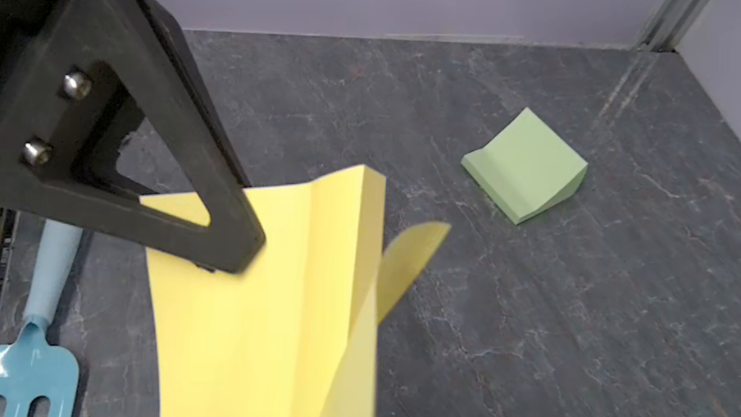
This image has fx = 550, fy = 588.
With the least rotation, the arm should get the thin green page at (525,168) off the edge of the image. Should the camera yaw left or right?
left

Nudging the thin green page so it sits nearer the image's vertical centre line means moving it which way, left or right?
left

